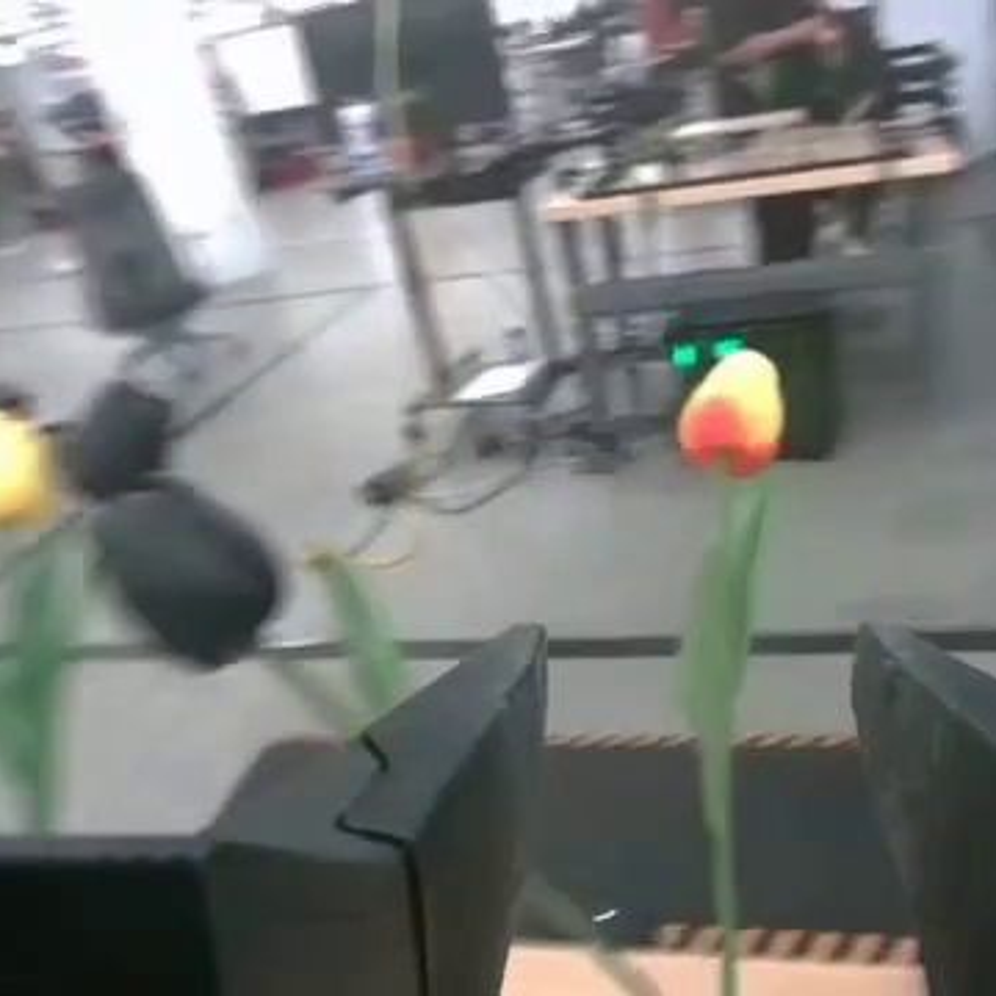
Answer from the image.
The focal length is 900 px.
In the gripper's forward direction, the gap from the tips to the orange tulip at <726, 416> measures 0.192 m.
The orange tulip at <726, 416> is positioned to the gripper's right.
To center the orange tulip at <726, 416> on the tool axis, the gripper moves 0.025 m to the right and 0.023 m down.
